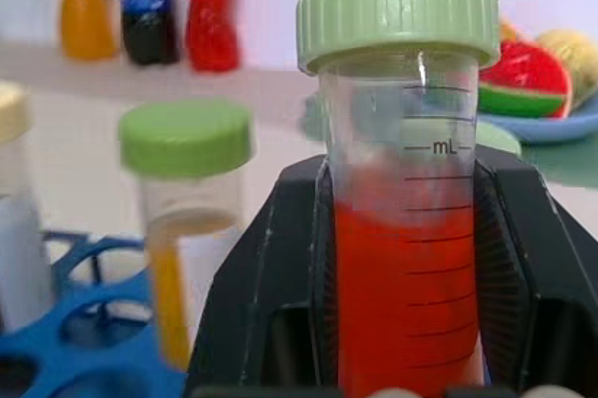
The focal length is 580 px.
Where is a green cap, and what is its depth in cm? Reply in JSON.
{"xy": [376, 7], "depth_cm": 7.9}
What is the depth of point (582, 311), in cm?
6.4
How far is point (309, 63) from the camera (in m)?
0.087
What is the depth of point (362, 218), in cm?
8.8
